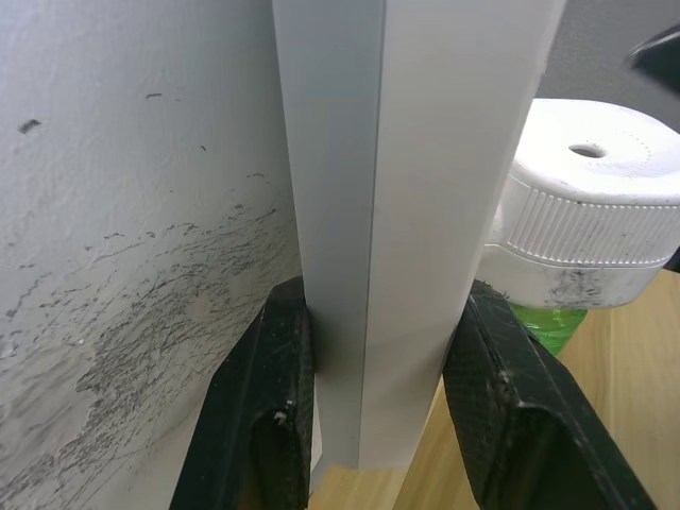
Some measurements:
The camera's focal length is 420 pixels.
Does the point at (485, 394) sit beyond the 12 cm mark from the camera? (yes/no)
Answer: no
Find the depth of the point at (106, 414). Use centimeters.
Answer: 10.0 cm.
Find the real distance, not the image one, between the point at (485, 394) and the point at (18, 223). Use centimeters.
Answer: My estimate is 7.9 cm.
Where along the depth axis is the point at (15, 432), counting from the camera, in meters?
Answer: Roughly 0.080 m from the viewpoint.
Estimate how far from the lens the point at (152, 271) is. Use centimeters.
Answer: That's 9.4 cm.
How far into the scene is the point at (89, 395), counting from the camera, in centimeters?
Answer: The camera is 9.3 cm from the point at (89, 395).
